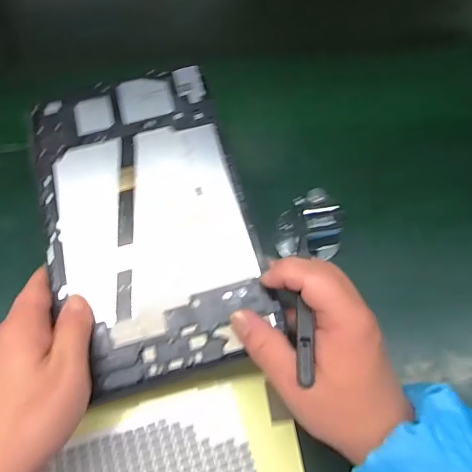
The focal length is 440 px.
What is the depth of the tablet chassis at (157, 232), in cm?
33.4
